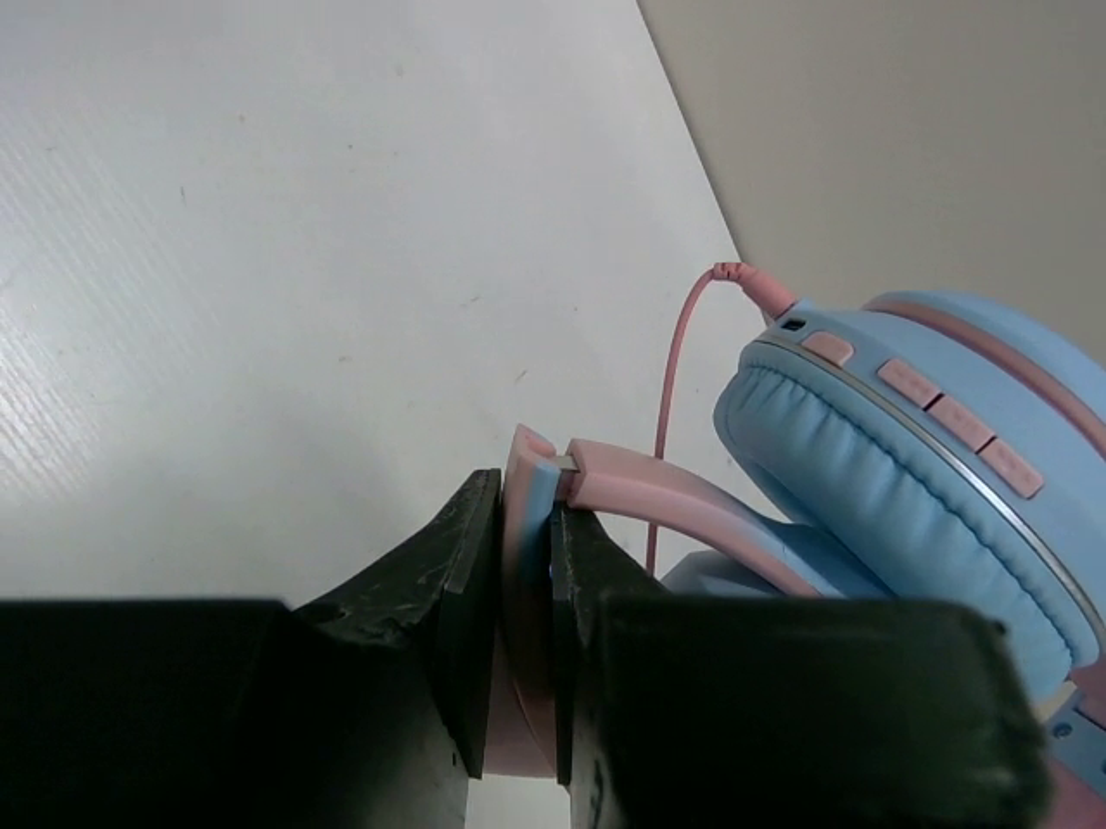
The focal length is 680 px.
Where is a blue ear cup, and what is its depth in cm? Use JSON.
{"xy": [854, 474], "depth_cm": 11.7}
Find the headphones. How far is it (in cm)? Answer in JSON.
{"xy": [923, 430], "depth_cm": 11.3}
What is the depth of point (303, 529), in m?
0.377
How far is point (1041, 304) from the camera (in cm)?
54.0
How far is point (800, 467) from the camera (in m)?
0.124
